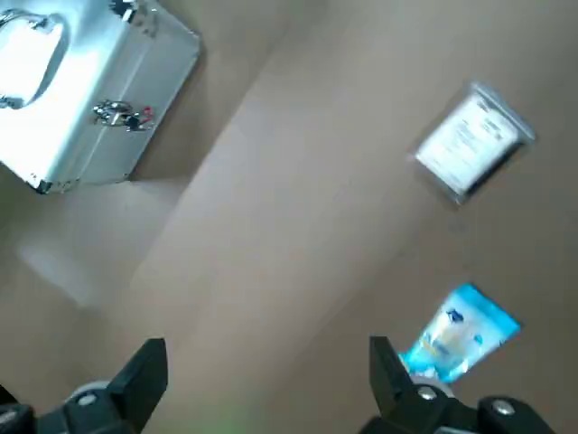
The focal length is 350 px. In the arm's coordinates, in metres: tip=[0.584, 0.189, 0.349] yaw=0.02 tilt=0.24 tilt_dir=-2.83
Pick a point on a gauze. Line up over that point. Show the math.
Gauze: at (474, 139)
Spot straight below the gripper: (342, 212)
Offset right in the picture ≈ 0.155 m
Offset up in the picture ≈ 0.096 m
Picture right, in the arm's axes = (cos(yaw), sin(yaw)) = (cos(0.02), sin(0.02)) = (1.000, 0.020)
Picture up, in the arm's axes = (-sin(yaw), cos(yaw)) = (-0.020, 1.000)
Move = offset right · picture right + offset up · picture up = 0.155 · (1.000, 0.020) + 0.096 · (-0.020, 1.000) = (0.153, 0.099) m
Target = tip + move = (0.584, 0.189) + (0.153, 0.099) = (0.737, 0.288) m
Length of the move = √(0.153² + 0.099²) = 0.182 m
Lined up already (within 0.02 m)? 0.182 ≥ 0.02, so no
